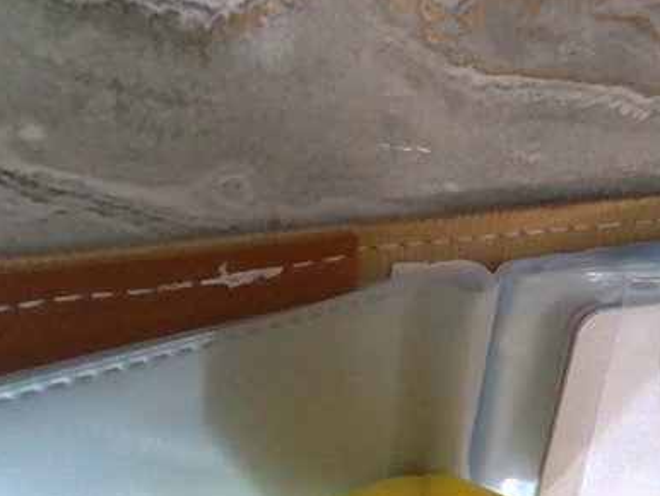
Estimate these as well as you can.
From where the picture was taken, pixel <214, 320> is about 69 mm away.
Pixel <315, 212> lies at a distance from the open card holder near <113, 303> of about 21 mm.
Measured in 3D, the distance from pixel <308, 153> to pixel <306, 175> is 2 mm.
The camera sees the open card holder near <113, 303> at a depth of 66 mm.
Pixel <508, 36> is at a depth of 65 mm.
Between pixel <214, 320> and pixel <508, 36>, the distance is 40 mm.
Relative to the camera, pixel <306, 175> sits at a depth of 67 mm.
